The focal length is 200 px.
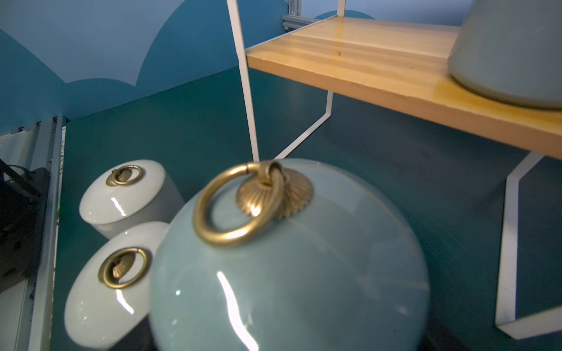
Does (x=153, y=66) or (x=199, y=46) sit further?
(x=199, y=46)

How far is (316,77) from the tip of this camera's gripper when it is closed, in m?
0.135

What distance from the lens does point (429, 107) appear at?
0.118 meters

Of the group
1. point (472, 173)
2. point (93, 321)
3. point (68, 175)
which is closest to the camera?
point (93, 321)

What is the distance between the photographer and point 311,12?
0.669m

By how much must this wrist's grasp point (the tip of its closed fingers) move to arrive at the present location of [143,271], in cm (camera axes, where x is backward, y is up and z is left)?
(-3.5, -1.5, 9.1)

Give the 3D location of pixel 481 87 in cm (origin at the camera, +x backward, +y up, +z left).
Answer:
(-11.1, 4.1, -11.3)

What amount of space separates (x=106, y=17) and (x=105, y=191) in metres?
0.487

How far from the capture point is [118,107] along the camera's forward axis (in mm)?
492

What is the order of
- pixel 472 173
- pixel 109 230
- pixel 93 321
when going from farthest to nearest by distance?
pixel 472 173 > pixel 109 230 > pixel 93 321

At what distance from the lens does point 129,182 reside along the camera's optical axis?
185mm

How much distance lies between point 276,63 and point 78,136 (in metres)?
0.477

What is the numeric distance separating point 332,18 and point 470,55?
22.7 cm

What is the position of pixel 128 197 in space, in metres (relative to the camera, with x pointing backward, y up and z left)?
(-0.181, -0.028, 0.140)

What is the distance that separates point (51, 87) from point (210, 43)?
0.391 m

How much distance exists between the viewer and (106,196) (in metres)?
0.180

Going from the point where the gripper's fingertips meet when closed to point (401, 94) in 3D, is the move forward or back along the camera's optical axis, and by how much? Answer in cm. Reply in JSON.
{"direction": "forward", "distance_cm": 3.0}

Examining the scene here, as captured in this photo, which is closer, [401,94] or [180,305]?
[180,305]

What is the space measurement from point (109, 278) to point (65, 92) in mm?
567

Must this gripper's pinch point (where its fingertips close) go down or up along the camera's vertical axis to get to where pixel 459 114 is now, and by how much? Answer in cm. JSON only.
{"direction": "up", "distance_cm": 7.7}

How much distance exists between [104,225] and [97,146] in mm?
297

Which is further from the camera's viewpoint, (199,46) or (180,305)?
(199,46)

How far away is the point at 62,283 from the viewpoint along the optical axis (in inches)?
8.30

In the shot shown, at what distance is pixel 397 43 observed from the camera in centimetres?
19.5

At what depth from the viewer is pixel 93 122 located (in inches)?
17.57

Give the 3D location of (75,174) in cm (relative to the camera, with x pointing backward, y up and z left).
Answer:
(-32.9, -1.5, 34.3)

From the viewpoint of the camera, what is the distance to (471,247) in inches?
8.82
